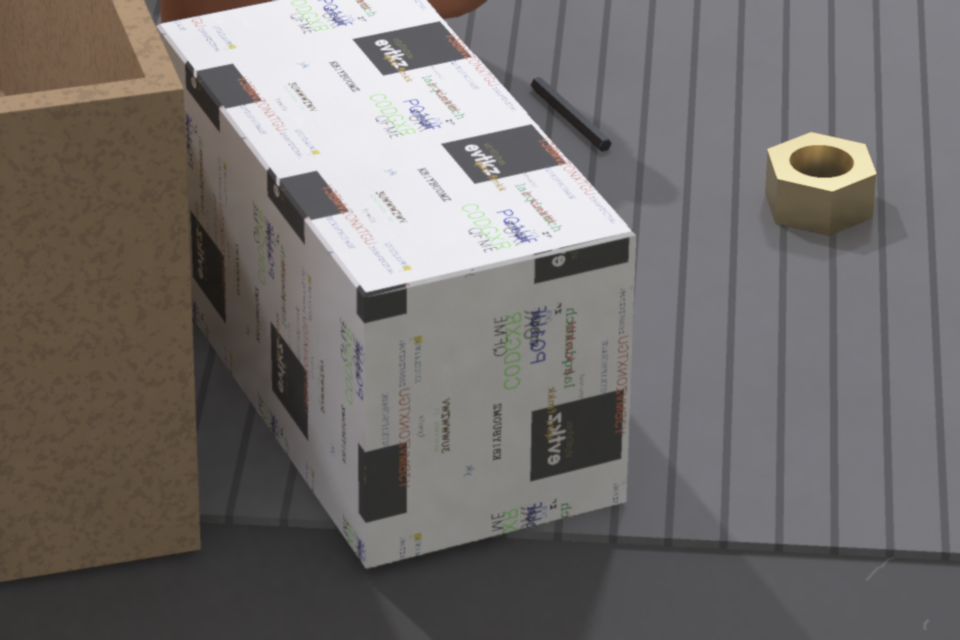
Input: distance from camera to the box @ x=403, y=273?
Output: about 84.1 cm
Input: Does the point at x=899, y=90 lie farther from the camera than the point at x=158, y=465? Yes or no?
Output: yes
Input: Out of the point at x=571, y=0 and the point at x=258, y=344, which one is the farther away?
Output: the point at x=571, y=0
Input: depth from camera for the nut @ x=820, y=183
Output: about 99.1 cm
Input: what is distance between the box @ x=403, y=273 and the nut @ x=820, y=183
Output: about 18.4 cm
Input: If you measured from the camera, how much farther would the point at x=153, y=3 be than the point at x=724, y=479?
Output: about 19.0 cm
